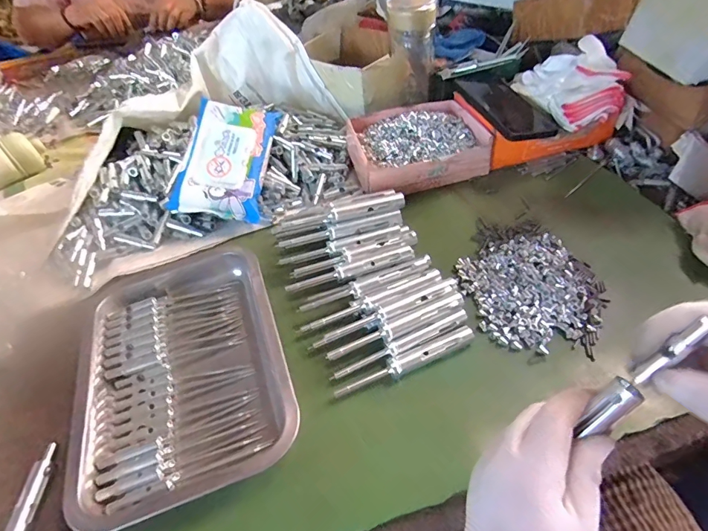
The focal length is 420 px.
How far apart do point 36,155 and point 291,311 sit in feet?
1.826

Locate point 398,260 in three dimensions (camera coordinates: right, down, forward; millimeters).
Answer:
(49, -5, 457)

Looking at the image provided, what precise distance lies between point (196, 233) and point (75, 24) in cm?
87.8

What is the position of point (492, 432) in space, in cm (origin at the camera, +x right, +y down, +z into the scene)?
(12.4, 15.0, 37.2)

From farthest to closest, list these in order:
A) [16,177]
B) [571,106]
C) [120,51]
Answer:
[120,51], [16,177], [571,106]

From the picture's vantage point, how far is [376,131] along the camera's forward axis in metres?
0.590

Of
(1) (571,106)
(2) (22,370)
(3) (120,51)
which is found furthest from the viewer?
(3) (120,51)

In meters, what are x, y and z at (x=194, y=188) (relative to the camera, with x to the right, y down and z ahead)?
(-0.204, -0.098, 0.531)

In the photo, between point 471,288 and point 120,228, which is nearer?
point 471,288

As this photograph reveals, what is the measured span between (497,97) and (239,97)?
16.51 inches

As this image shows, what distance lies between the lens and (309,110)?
702 millimetres

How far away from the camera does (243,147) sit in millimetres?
553

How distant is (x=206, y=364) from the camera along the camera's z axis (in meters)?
0.419

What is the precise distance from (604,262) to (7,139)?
0.871 m

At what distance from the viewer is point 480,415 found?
0.380m

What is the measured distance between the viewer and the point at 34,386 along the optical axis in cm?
43.3

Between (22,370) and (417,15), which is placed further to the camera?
(417,15)

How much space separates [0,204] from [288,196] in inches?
16.23

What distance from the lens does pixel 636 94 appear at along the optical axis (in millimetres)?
541

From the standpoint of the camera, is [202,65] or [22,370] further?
[202,65]

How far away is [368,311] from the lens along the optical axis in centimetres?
41.7

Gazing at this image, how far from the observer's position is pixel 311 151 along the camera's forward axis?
23.94 inches

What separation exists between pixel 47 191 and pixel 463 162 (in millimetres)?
600
